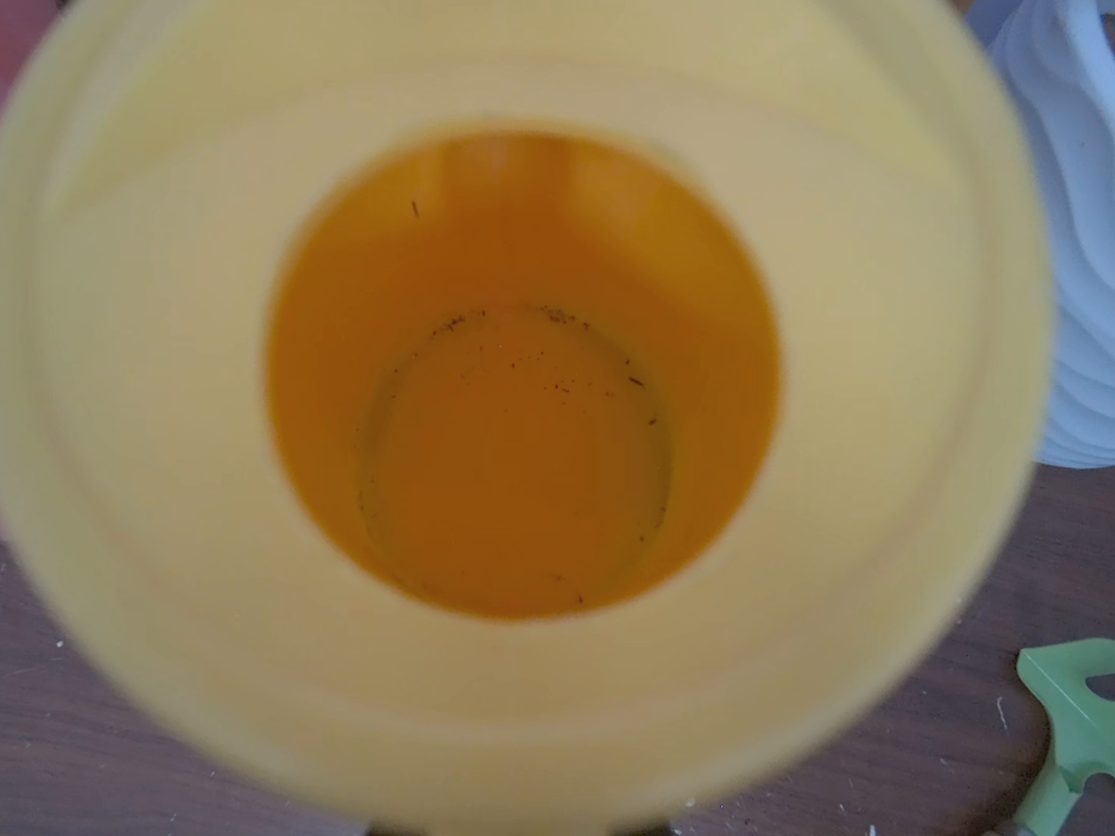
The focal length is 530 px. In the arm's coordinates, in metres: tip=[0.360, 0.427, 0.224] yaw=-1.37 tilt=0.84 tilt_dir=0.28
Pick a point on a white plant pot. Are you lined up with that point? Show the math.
White plant pot: pixel (1113, 246)
Where the gripper would land, going straight down: (529, 639)
Error right in the image ≈ 0.200 m
Error up in the image ≈ 0.120 m
Image right, in the arm's axes = (cos(yaw), sin(yaw)) = (cos(-1.37), sin(-1.37)) = (0.199, -0.980)
Image up, in the arm's axes = (-sin(yaw), cos(yaw)) = (0.980, 0.199)
Move = error right × image right + error up × image up = 0.200 × (0.199, -0.980) + 0.120 × (0.980, 0.199) = (0.157, -0.172) m
Target = tip + move = (0.360, 0.427) + (0.157, -0.172) = (0.517, 0.255) m
Length of the move = √(0.157² + (-0.172)²) = 0.233 m
Lined up (within 0.02 m)? 0.233 ≥ 0.02, so no
